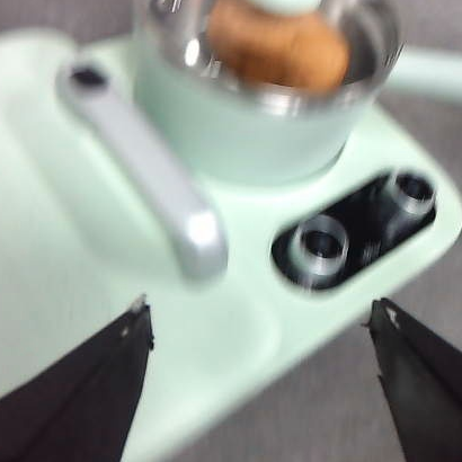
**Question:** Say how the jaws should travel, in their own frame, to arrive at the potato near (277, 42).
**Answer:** right by 0.8 centimetres, up by 5.0 centimetres, forward by 19.4 centimetres

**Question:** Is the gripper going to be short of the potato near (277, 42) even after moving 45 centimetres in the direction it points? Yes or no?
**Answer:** no

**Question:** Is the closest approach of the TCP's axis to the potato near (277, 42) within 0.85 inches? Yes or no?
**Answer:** no

